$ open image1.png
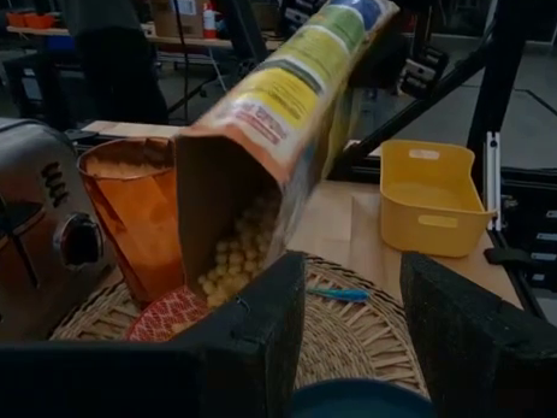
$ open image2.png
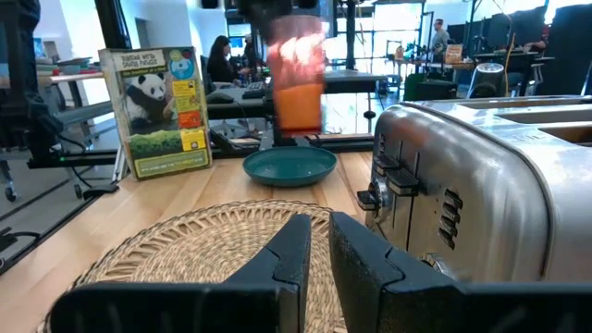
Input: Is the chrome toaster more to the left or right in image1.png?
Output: Left.
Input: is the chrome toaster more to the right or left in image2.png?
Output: Right.
